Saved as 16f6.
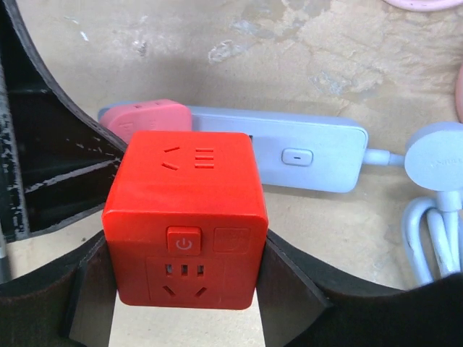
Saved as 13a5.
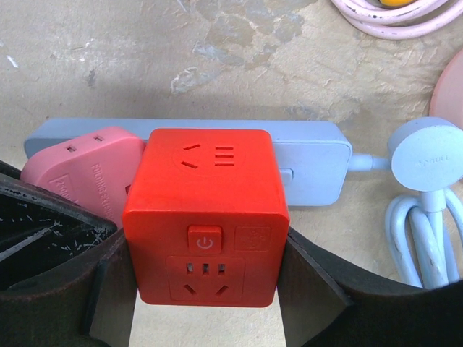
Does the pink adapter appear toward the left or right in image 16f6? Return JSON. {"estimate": "left"}
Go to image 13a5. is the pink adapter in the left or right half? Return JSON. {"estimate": "left"}
